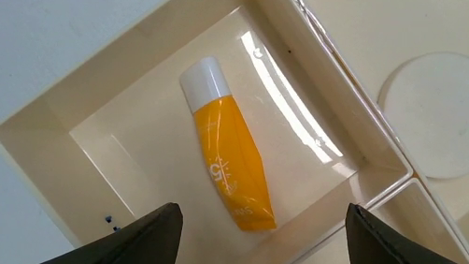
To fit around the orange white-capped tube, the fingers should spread 3.2 cm.
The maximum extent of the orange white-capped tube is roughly 11.3 cm.
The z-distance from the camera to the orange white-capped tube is 22.7 cm.
